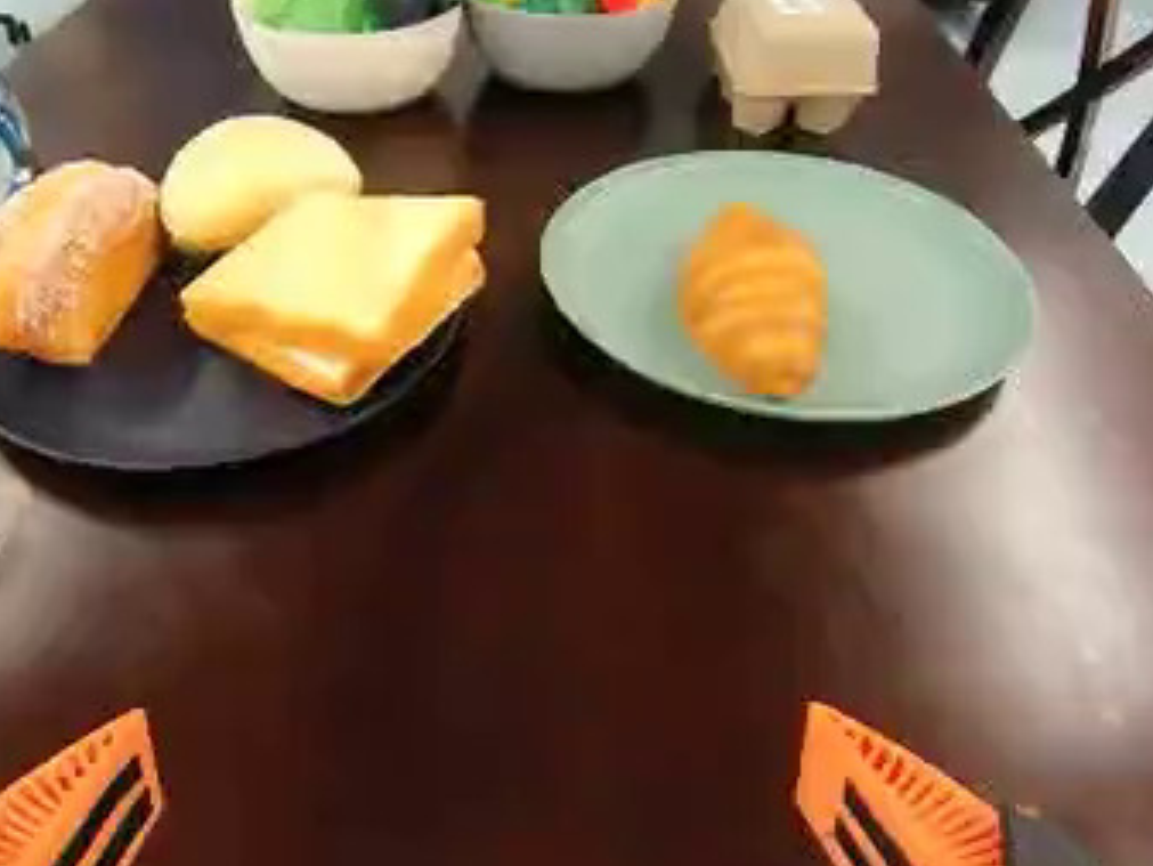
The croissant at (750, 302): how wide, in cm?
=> It's about 6.8 cm across.
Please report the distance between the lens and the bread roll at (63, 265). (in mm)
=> Estimated at 381 mm.
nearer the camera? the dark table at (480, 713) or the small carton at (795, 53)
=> I'd say the dark table.
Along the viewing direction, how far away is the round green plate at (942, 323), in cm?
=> I'd estimate 41.7 cm.
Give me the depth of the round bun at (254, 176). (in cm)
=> That's 43.3 cm.
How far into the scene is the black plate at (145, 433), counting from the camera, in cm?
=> The black plate at (145, 433) sits about 37.0 cm away.
